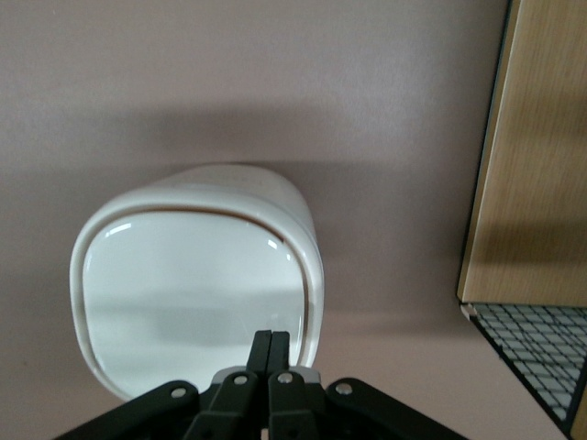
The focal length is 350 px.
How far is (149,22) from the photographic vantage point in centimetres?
26.4

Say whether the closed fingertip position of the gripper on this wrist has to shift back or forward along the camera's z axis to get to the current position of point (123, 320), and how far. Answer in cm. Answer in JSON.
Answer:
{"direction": "forward", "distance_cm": 2.5}

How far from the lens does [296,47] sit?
0.875ft

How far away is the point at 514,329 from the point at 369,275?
12.1cm

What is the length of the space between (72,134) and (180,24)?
12.6 cm

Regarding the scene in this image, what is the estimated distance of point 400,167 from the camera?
29.1cm

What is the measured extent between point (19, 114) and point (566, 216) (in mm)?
452

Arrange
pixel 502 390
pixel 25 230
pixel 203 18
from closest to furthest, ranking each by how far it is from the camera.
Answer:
pixel 203 18 < pixel 25 230 < pixel 502 390

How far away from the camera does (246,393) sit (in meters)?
0.102

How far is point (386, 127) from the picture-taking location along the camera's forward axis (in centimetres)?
28.3

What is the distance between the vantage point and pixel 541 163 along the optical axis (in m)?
0.271

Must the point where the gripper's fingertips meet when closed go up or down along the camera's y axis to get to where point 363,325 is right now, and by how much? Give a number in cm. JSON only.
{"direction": "down", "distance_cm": 4.7}

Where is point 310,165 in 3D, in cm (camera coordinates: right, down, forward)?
(1.1, -4.6, 29.3)

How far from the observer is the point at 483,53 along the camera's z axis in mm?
265

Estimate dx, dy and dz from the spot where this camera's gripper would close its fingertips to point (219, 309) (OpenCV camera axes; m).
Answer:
(-0.029, -0.009, 0.022)

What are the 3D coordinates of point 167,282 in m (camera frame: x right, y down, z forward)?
(-0.064, 0.030, 0.173)

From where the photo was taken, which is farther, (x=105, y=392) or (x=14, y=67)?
(x=105, y=392)

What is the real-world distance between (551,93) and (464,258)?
0.466 ft

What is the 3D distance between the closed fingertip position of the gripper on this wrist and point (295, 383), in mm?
51

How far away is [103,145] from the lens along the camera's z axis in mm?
291

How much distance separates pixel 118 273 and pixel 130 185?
5.96 inches

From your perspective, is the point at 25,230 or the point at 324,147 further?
the point at 25,230

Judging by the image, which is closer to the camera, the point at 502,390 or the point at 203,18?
the point at 203,18

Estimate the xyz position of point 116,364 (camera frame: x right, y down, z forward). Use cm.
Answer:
(-9.8, 7.7, 18.8)

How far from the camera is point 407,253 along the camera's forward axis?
313 millimetres

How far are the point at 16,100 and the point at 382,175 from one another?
303mm

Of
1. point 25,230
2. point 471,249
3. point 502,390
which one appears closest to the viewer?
point 471,249
